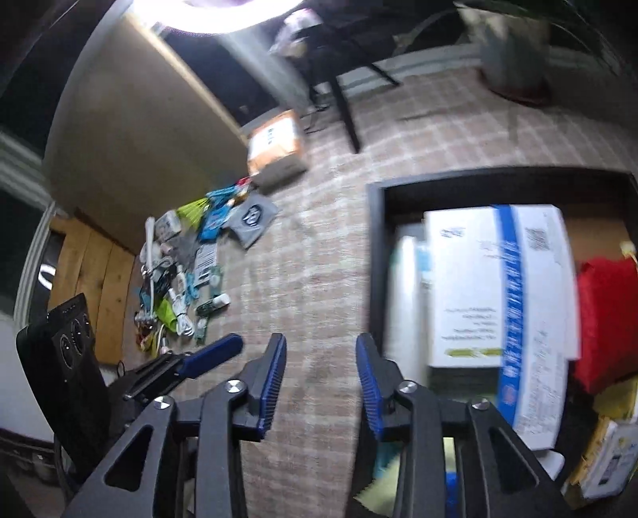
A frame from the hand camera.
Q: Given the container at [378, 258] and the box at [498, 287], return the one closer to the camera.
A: box
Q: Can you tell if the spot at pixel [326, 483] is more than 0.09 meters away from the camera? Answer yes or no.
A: Yes
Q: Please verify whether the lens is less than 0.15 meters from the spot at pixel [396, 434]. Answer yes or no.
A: Yes
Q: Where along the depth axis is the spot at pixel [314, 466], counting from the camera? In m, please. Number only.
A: 0.19
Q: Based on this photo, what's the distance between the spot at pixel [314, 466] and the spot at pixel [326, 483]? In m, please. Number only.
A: 0.02
